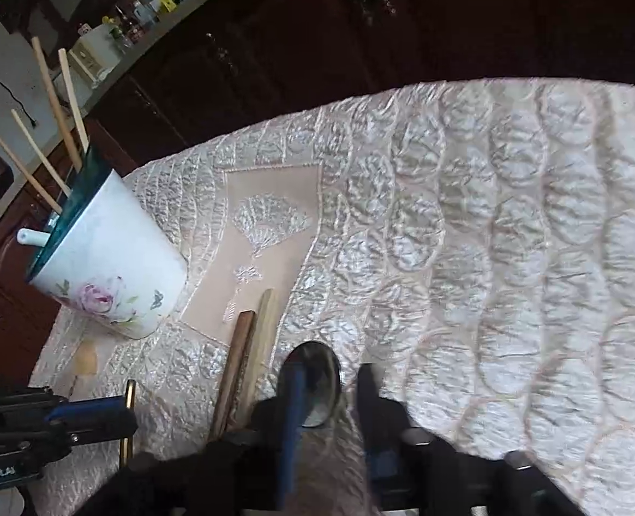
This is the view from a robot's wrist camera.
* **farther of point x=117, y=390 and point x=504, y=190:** Point x=117, y=390.
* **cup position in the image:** x=112, y=270
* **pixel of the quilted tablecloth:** x=537, y=255
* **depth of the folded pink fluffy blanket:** Not found.
